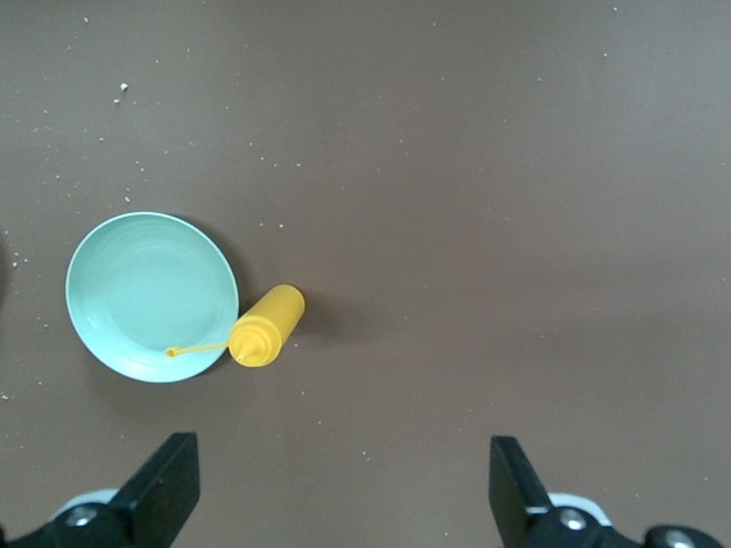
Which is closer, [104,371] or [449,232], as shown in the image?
[449,232]

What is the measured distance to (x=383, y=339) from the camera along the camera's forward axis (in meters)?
0.58

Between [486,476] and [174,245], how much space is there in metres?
0.47

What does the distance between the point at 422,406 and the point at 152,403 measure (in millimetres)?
331

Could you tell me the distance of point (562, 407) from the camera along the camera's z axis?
0.59 meters

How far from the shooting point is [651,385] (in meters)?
0.58

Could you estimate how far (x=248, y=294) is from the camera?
58.5 centimetres

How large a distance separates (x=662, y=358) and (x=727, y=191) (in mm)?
202

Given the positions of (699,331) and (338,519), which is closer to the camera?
(699,331)

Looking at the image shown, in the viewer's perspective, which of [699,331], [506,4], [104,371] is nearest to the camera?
[506,4]

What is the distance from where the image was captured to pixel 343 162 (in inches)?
21.67

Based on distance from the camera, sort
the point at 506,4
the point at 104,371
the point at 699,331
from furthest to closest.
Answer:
the point at 104,371 > the point at 699,331 > the point at 506,4

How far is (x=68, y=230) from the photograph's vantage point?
585 millimetres

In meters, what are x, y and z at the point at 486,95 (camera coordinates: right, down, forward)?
(0.130, -0.193, 0.528)

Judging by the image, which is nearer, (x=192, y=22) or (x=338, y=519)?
(x=192, y=22)

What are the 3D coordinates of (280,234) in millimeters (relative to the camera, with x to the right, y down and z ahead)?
(-96, -45, 569)

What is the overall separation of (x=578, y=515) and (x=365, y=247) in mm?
472

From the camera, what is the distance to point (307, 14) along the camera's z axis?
52.3 cm

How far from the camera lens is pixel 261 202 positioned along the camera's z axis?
1.850 feet

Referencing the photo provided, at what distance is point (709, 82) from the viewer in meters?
0.51

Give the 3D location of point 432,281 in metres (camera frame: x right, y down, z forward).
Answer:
(0.077, 0.009, 0.569)

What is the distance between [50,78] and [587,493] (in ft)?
2.60

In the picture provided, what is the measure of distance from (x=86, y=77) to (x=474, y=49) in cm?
42.5
